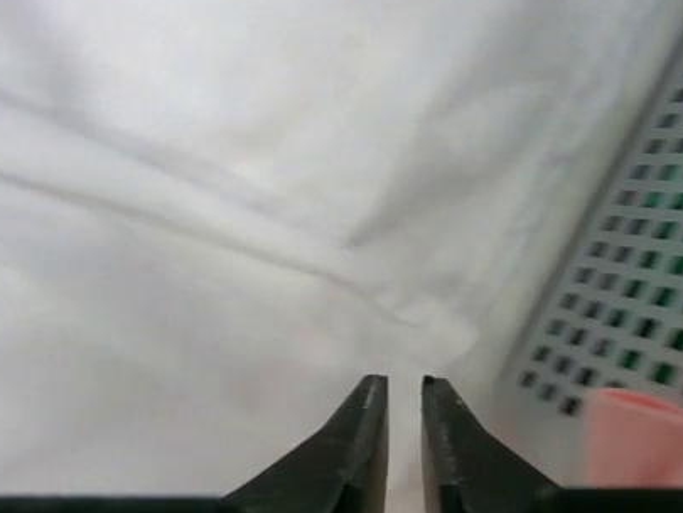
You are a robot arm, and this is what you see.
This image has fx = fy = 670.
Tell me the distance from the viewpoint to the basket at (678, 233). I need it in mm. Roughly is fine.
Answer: The camera sees the basket at (678, 233) at a depth of 181 mm.
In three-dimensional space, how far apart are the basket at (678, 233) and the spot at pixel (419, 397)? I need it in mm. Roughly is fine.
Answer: The Euclidean distance from the basket at (678, 233) to the spot at pixel (419, 397) measures 105 mm.
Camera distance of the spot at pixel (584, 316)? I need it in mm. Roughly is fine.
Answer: In this image, the depth of the spot at pixel (584, 316) is roughly 201 mm.
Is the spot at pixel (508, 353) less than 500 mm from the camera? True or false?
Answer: true
